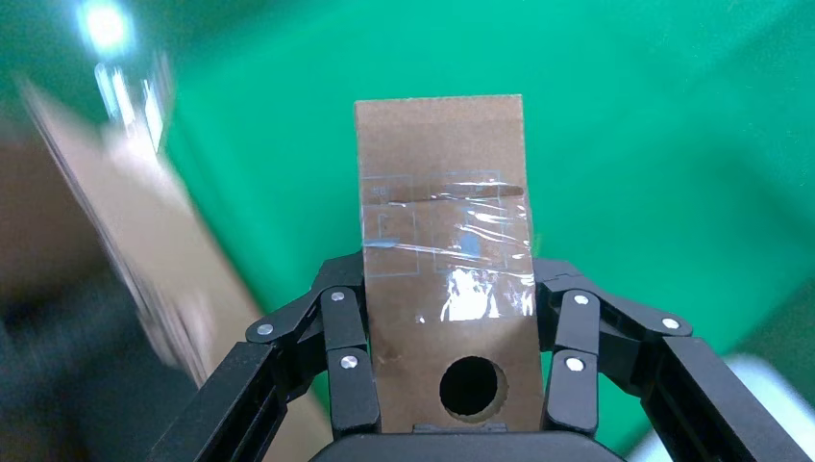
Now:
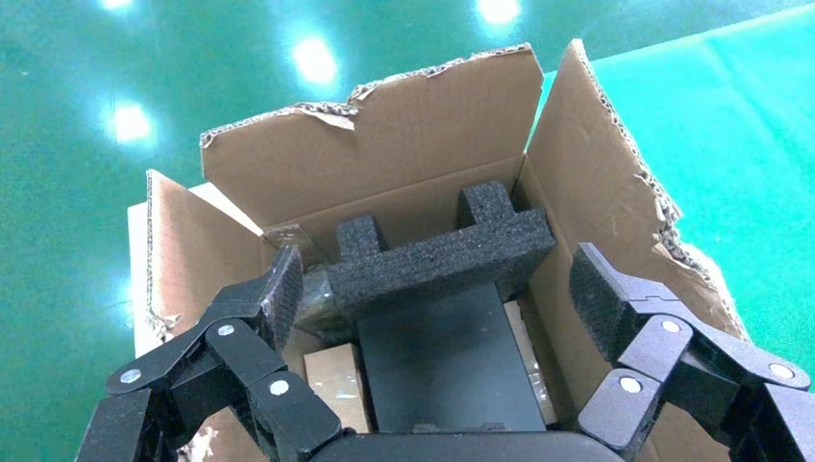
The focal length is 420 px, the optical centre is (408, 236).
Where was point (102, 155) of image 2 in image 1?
out of view
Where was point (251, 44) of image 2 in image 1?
out of view
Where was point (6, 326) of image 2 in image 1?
out of view
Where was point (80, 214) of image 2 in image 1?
out of view
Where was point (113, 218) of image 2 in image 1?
out of view
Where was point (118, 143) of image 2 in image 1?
out of view
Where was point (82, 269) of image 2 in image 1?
out of view
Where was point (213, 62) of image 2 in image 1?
out of view
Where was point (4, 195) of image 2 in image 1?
out of view
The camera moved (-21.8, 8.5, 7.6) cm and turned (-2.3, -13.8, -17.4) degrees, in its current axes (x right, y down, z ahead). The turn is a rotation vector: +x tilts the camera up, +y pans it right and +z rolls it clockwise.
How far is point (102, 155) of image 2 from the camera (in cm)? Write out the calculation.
Match in image 1: out of view, so can't triangulate
Depth by eye ≈ 40.8 cm
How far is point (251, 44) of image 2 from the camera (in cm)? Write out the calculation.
Match in image 1: out of view, so can't triangulate
Depth by eye ≈ 43.5 cm
